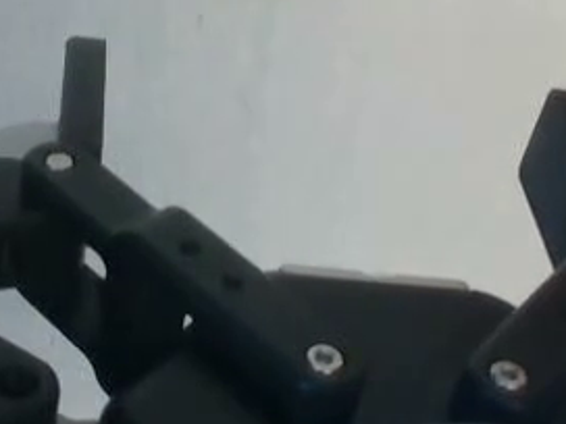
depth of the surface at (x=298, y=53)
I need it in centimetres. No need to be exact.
47 centimetres

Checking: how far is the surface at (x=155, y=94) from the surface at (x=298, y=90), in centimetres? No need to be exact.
5 centimetres

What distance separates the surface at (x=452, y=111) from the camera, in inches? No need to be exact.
19 inches

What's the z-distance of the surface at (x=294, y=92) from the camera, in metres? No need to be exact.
0.48 metres

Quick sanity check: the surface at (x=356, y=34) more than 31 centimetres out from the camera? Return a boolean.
true

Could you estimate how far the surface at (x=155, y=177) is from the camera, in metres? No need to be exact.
0.50 metres

